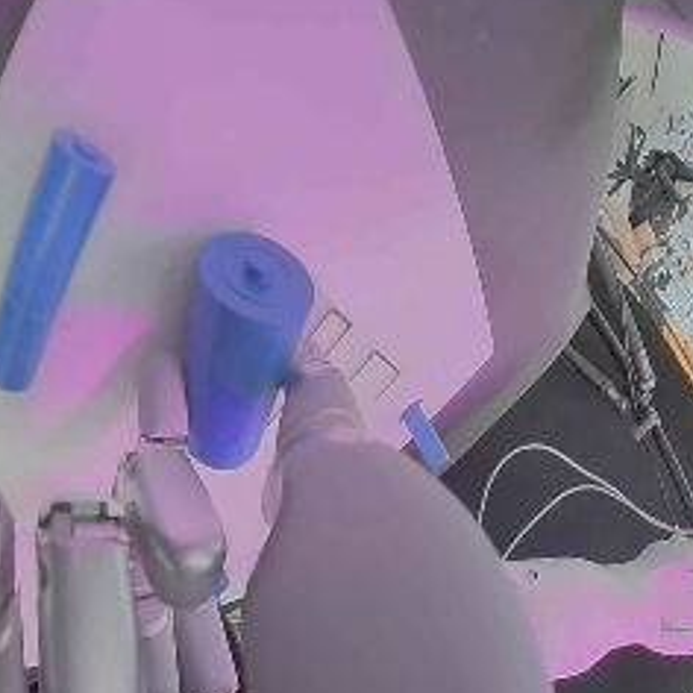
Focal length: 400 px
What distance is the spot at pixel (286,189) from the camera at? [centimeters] About 12 centimeters.
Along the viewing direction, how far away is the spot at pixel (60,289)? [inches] Looks like 3 inches.
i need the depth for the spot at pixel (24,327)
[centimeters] The camera is 7 centimeters from the spot at pixel (24,327).
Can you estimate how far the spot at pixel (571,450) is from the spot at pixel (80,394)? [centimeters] It comes to 79 centimeters.
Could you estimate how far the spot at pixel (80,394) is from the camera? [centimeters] Around 10 centimeters.
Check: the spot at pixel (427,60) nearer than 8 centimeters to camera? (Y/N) N
